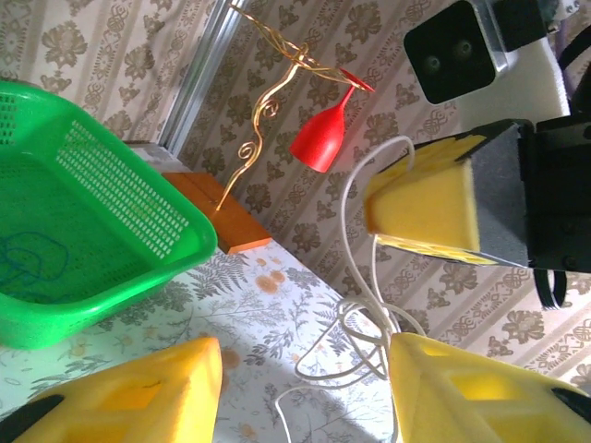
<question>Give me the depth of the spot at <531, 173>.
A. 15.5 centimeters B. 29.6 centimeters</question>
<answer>A. 15.5 centimeters</answer>
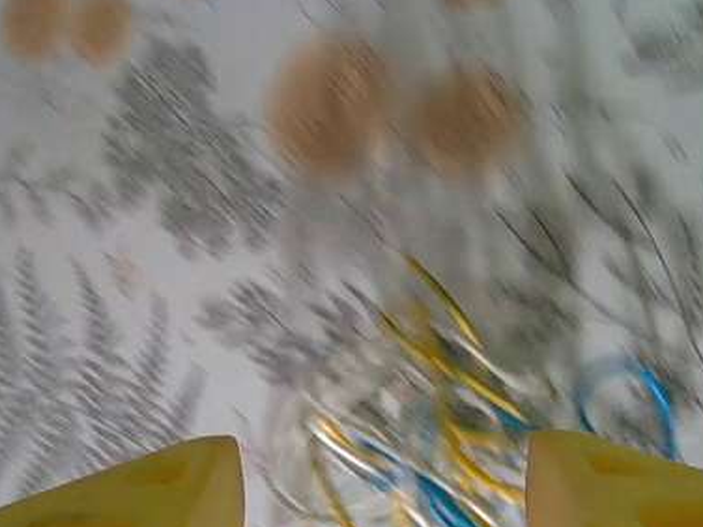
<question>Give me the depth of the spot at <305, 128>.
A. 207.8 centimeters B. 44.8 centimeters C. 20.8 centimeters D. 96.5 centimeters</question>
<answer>C. 20.8 centimeters</answer>
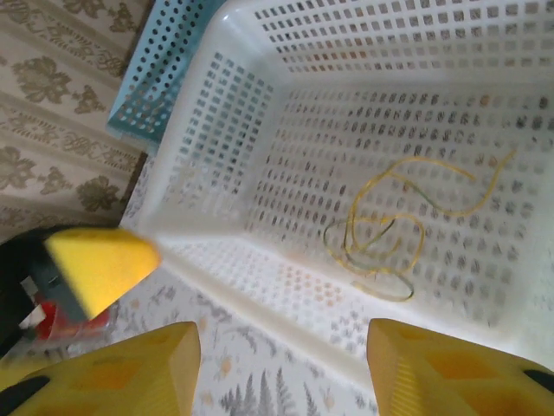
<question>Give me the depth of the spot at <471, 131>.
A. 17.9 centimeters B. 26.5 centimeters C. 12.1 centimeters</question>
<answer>B. 26.5 centimeters</answer>
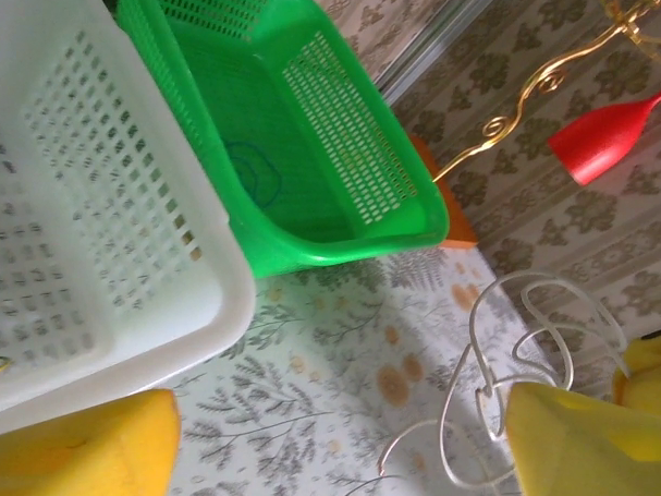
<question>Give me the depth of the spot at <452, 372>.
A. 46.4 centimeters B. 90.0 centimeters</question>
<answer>A. 46.4 centimeters</answer>
